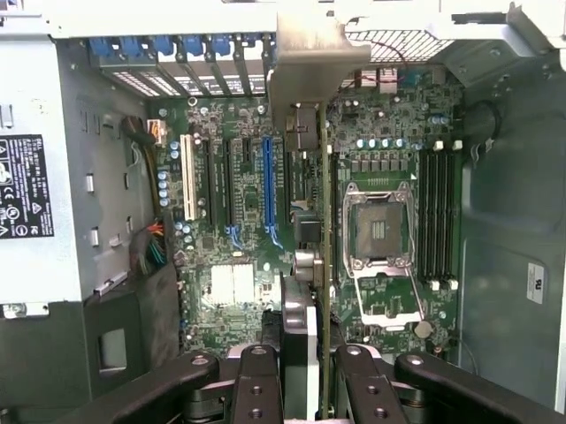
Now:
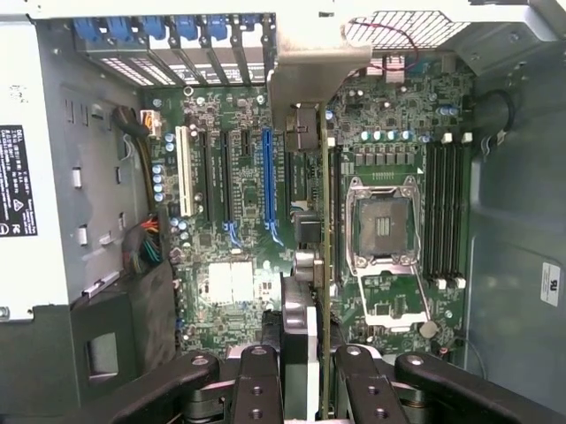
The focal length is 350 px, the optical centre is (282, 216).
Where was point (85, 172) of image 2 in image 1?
[97, 178]
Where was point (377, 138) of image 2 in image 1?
[372, 145]
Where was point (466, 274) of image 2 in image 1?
[459, 276]
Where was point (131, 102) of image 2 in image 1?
[138, 112]
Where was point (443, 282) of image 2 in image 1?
[437, 283]
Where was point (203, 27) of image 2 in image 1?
[208, 44]
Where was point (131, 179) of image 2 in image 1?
[138, 185]
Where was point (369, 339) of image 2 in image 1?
[365, 339]
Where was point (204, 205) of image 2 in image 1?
[207, 209]
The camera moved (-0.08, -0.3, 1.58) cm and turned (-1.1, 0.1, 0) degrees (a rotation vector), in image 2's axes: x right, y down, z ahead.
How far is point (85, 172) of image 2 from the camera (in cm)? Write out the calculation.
Match in image 1: (97, 178)
Lens distortion: small
Corrected for the turn = (97, 178) rotated by (1.1, -0.1, 0) degrees = (96, 171)
Disparity in x = 96 - 85 = 11 px
Pixels from centre = 96 - 282 = -186 px
Depth = (focal length * move right - pixels from centre * move ahead) / disparity = (350 * (-0.08) - (-186) * 1.58) / 11 = (-28 - (-293.88)) / 11 = 265.88 / 11 = 24.2 cm
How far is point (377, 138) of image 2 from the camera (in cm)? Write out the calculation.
Match in image 1: (372, 145)
Lens distortion: small
Corrected for the turn = (372, 145) rotated by (1.1, -0.1, 0) degrees = (372, 138)
Disparity in x = 372 - 377 = -5 px, too small to triangulate
Depth: about 33.9 cm
